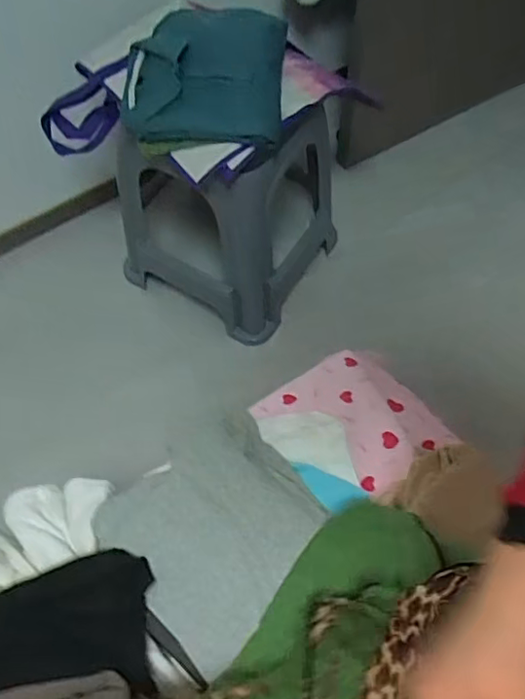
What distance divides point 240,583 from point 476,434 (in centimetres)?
84.3

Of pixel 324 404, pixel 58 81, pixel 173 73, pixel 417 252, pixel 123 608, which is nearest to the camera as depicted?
pixel 123 608

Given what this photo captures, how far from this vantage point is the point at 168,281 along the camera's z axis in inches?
51.73

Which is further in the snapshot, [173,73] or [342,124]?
[342,124]

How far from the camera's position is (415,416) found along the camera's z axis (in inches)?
29.56

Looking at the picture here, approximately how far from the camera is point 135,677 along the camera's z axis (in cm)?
56.4

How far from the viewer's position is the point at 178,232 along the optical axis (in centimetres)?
127.5

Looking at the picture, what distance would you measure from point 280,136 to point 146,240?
395 mm

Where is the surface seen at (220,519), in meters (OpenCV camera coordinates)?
(-0.042, 0.172, 0.603)

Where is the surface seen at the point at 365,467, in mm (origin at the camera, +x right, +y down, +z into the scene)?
(125, 143, 709)

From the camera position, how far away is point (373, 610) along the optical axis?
446 mm

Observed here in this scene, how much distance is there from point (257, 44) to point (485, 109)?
3.096 ft

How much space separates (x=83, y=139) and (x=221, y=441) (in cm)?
64.8

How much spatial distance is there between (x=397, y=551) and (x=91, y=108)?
0.873 m

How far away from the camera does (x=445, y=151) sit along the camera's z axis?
62.28 inches

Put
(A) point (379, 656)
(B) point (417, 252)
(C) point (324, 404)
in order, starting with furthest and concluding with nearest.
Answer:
(B) point (417, 252) > (C) point (324, 404) > (A) point (379, 656)

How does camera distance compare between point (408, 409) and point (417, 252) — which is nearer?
point (408, 409)

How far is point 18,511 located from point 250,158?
0.610m

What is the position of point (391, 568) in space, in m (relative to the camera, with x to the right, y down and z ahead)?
(0.112, 0.190, 0.507)

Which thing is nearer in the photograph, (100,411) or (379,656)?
(379,656)

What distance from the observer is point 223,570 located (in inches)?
23.02

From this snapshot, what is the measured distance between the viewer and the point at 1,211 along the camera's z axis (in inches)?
55.73

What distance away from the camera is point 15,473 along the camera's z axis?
1.357 metres
